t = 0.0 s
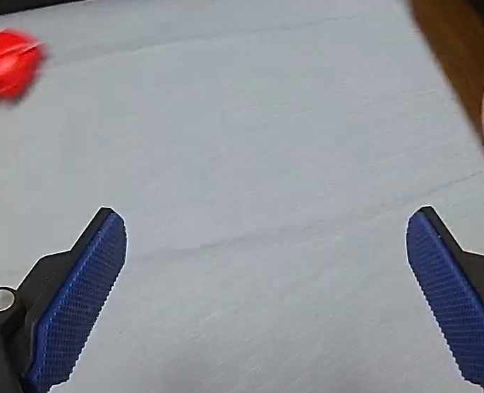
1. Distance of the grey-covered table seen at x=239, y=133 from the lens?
33.5 centimetres
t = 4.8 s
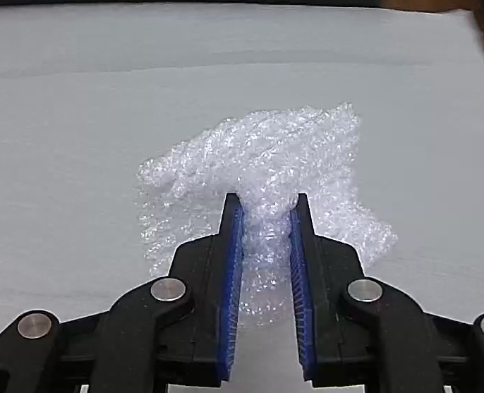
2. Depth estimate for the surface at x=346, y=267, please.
9.1 centimetres
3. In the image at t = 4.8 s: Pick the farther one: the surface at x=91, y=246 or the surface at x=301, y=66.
The surface at x=301, y=66
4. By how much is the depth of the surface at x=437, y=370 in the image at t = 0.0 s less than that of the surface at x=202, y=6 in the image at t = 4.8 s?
13.2 centimetres
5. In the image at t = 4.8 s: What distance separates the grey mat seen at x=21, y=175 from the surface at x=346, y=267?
29.1 centimetres
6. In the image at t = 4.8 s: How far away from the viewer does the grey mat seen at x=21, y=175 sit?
30.8 centimetres
